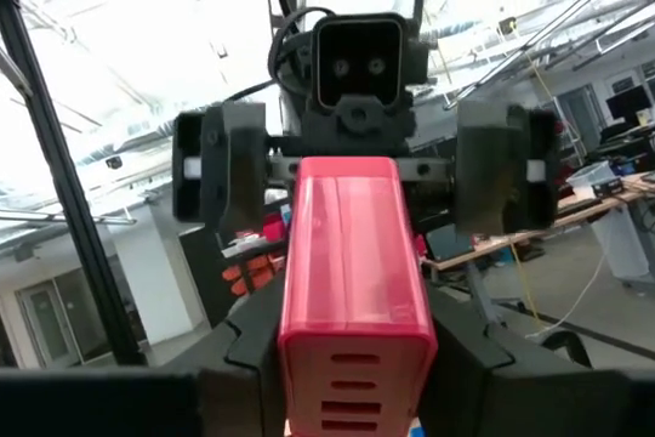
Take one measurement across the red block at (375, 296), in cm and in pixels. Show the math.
Physical span ~ 2.7 cm
Edges: (284, 296), (427, 296)
Span in the image = 427 - 284 = 143 px
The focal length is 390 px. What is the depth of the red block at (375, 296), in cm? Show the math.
Depth = focal length * physical span / span in the image = 390 * 2.7 / 143 = 7.4 cm
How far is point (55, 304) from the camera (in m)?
4.799
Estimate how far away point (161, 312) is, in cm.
499.6
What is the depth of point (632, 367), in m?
1.963
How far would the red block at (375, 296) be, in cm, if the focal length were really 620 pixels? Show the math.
Depth = focal length * physical span / span in the image = 620 * 2.7 / 143 = 11.7 cm
